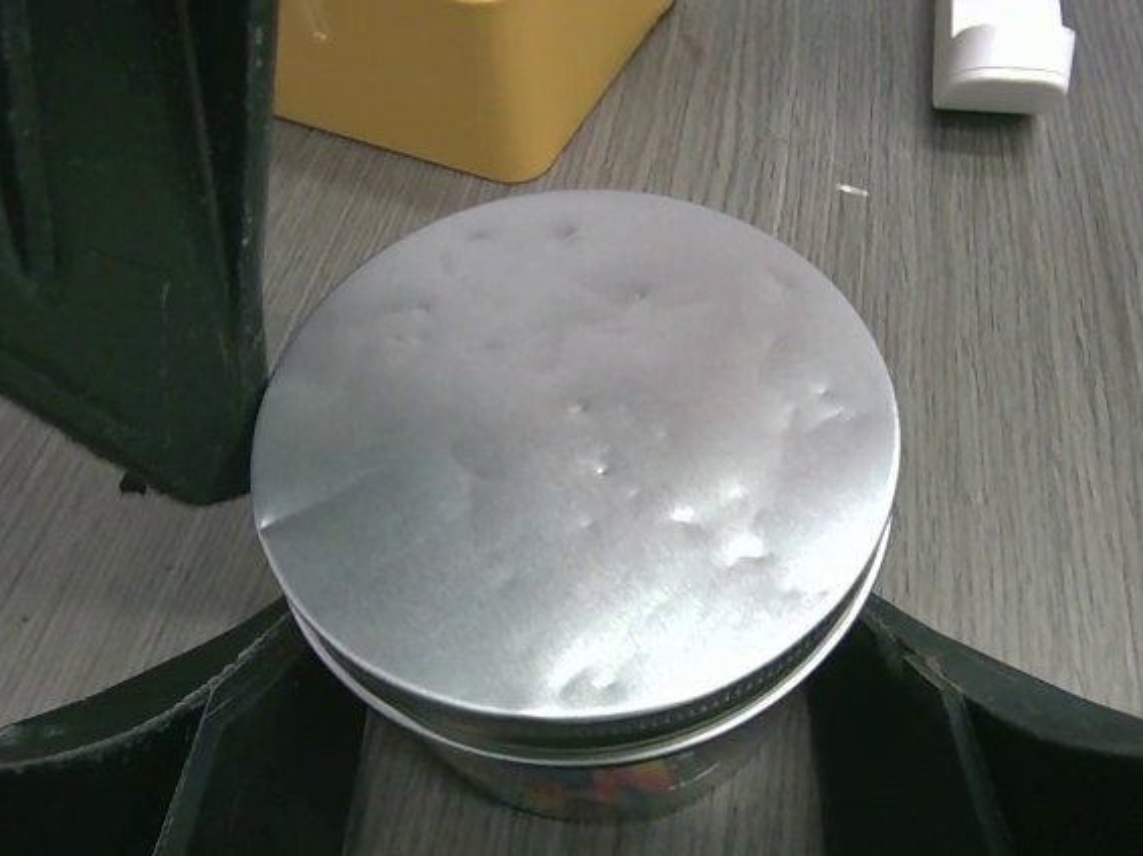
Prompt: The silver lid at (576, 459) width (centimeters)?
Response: 7.7

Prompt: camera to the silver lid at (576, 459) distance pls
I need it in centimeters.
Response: 9.4

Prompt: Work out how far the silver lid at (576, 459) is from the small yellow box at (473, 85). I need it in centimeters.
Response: 14.3

